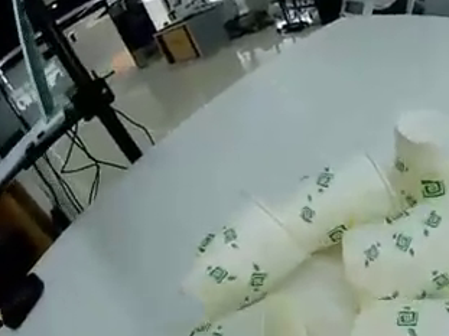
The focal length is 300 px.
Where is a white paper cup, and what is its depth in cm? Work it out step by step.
Pixel: (341, 196)
Endpoints: (286, 229), (384, 176)
Span in the image = √((384 − 286)² + (229 − 176)²) = 111 px
Physical span ≈ 7.7 cm
Distance = focal length × physical span ÷ span in the image = 300 × 7.7 ÷ 111 = 20.8 cm
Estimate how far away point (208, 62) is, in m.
3.83
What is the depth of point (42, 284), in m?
0.35
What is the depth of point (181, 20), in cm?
377.4
